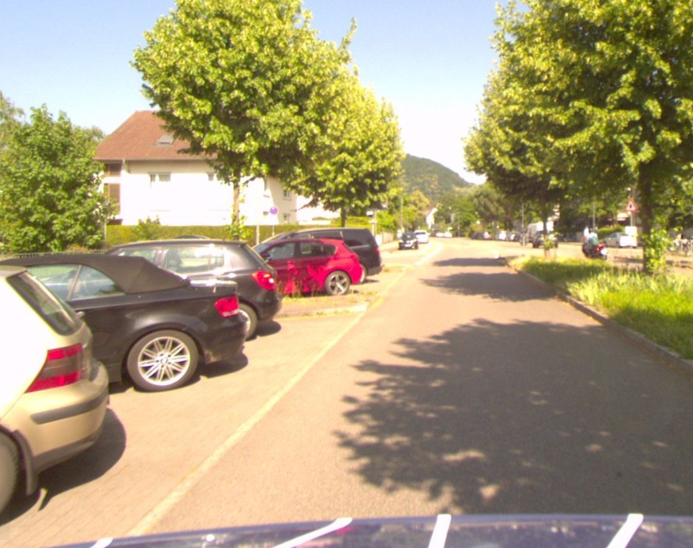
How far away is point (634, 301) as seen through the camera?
9012mm

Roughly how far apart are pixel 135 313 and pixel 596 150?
7.46 meters

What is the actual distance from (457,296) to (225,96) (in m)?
7.04

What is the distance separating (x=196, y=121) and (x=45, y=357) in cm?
728

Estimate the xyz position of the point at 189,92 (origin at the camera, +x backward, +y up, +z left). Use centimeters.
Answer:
(-996, 307, 253)

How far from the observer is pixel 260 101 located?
400 inches

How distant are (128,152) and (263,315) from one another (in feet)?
132

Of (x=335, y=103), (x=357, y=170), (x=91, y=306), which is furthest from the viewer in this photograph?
(x=357, y=170)

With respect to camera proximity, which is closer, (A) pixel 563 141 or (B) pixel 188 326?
(B) pixel 188 326

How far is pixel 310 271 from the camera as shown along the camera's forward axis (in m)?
13.6

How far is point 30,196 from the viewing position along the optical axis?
24.8 meters

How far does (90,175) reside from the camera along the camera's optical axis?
2531 centimetres

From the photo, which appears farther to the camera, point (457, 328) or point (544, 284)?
point (544, 284)

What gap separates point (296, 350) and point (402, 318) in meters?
3.14

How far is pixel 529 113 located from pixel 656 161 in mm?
2791

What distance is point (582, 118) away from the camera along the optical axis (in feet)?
32.5

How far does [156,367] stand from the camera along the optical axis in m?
6.09

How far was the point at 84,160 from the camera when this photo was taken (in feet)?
82.0

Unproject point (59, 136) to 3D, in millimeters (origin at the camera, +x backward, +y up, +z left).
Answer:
(-24904, 5615, 11187)

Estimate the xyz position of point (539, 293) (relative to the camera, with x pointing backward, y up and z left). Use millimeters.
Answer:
(-13221, -482, -4764)

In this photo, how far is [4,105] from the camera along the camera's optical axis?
55908 mm

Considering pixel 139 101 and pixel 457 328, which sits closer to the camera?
pixel 457 328

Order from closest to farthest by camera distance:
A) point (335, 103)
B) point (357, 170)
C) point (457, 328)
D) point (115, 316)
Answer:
point (115, 316) < point (457, 328) < point (335, 103) < point (357, 170)
